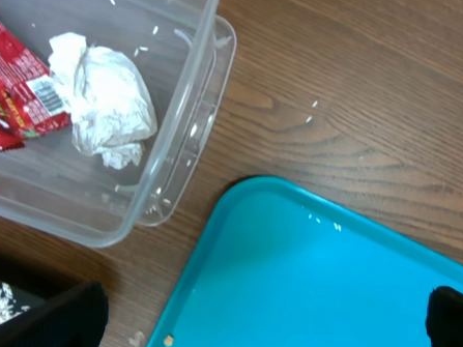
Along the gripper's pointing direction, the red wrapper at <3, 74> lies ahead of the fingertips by 7.0 inches.
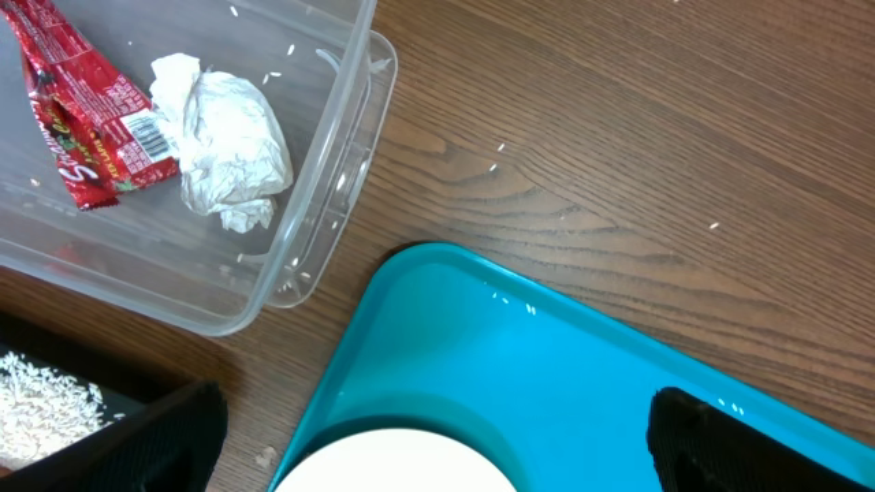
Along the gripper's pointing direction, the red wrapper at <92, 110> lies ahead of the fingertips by 7.0 inches.
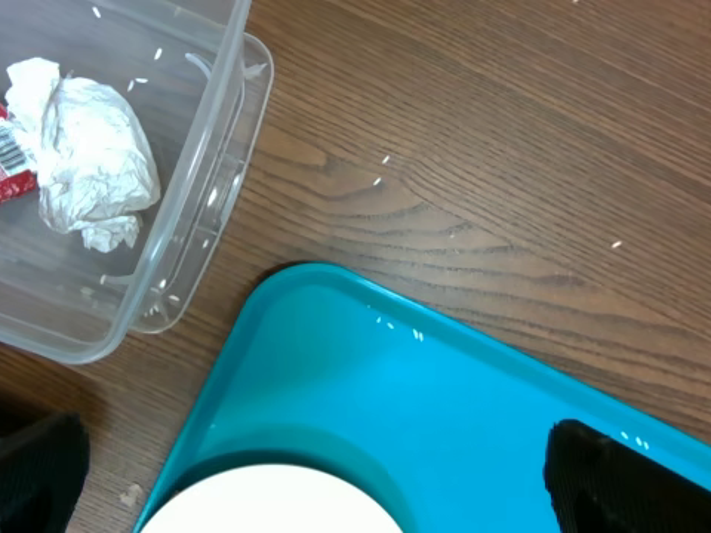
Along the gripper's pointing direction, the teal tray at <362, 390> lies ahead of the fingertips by 6.7 inches.
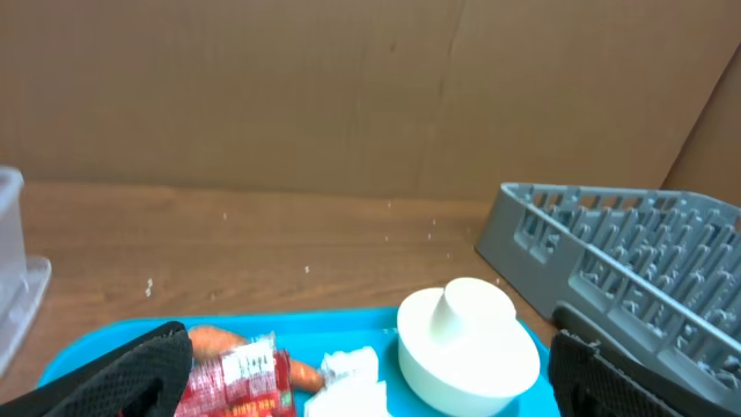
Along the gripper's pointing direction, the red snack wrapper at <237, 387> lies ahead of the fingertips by 4.2 inches.
